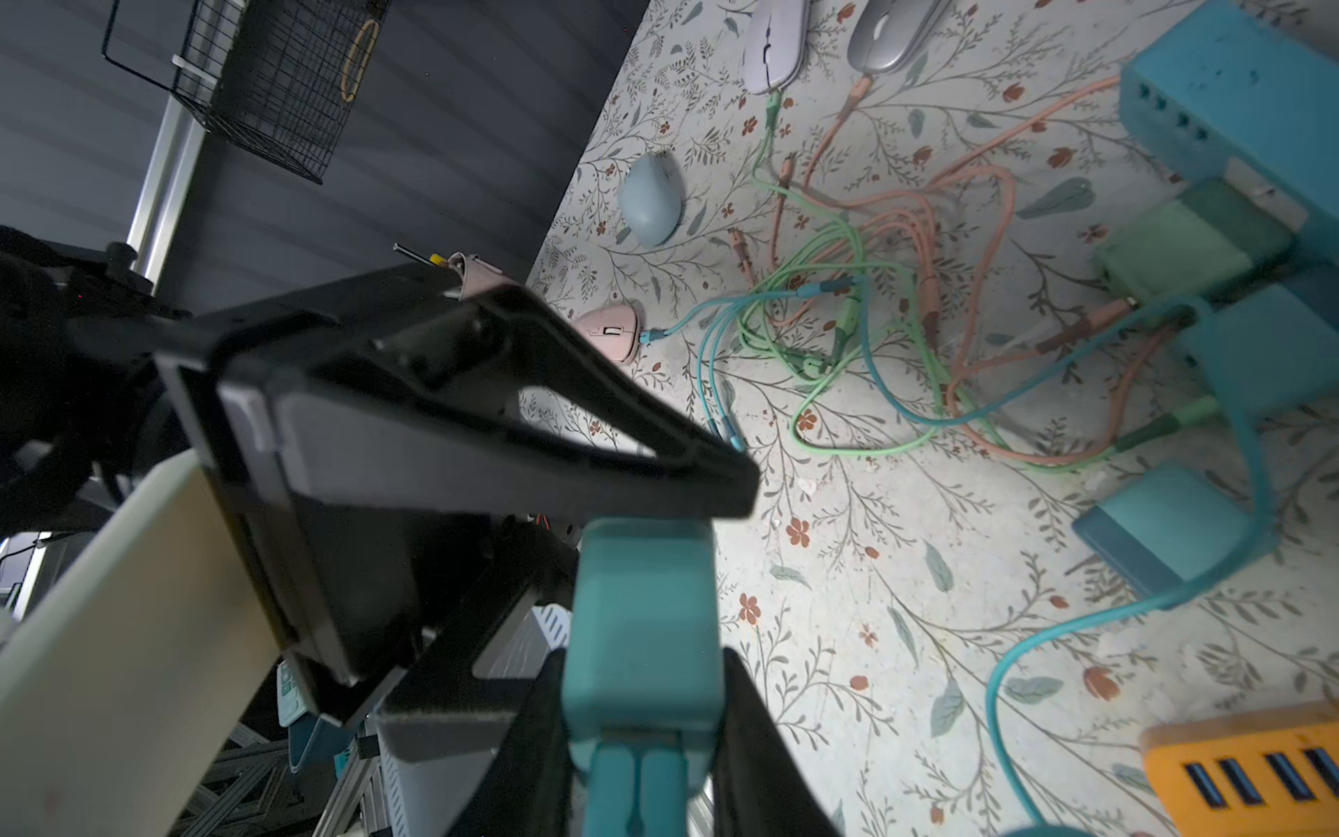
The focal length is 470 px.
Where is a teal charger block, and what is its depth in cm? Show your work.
Position in the image: (640, 616)
Edges: (570, 640), (723, 660)
Apparent size = sqrt((723 - 570)^2 + (660 - 640)^2) = 154 px
Real size: about 2.6 cm
Depth = focal length * real size / apparent size = 470 * 2.6 / 154 = 7.9 cm
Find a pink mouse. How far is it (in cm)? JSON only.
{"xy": [611, 331], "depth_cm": 47.3}
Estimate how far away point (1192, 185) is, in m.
0.207
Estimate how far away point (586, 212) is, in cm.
61.6
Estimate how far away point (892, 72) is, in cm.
35.0
